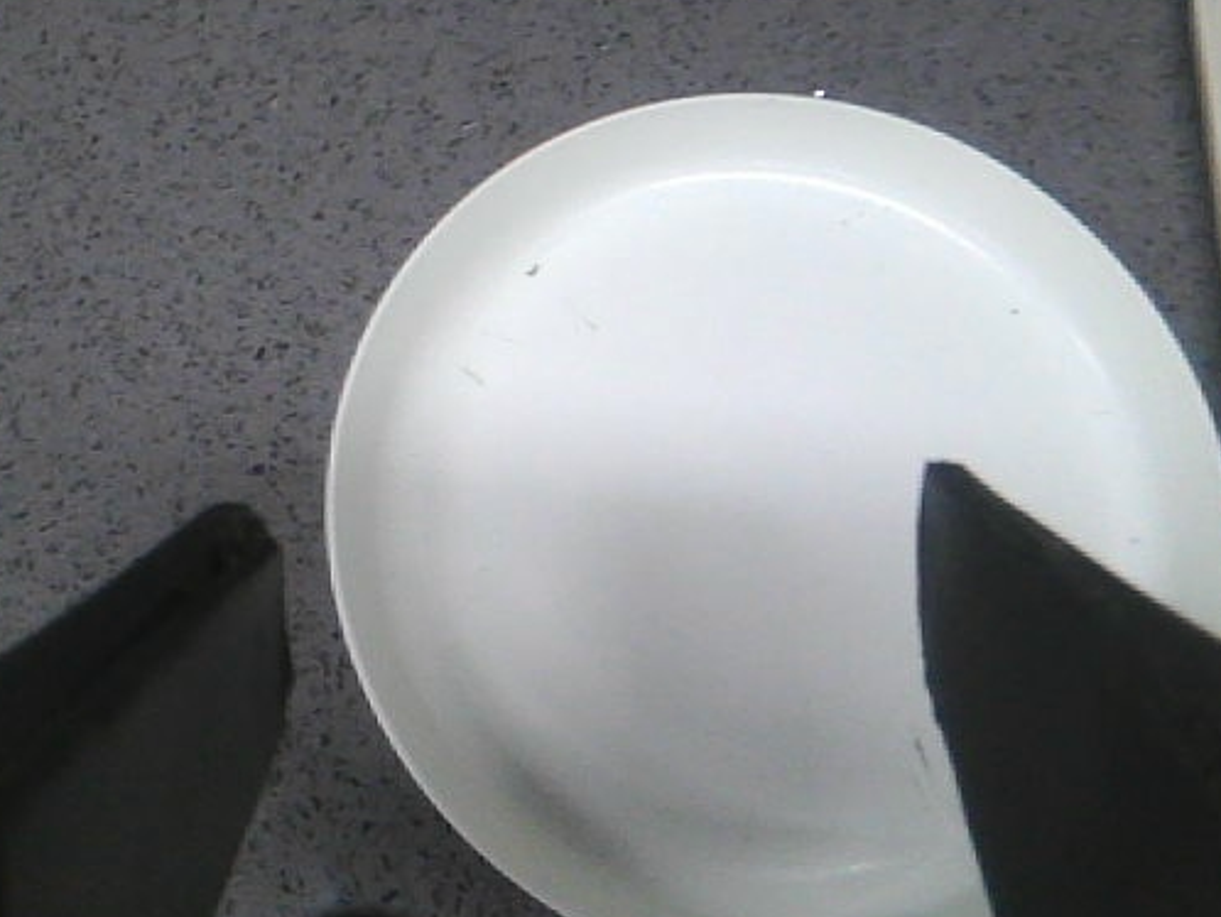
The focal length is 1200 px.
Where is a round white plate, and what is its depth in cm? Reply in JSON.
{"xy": [658, 386], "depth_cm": 27.8}
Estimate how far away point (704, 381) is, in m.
0.278
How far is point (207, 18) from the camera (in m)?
0.325
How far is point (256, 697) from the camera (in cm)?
10.6
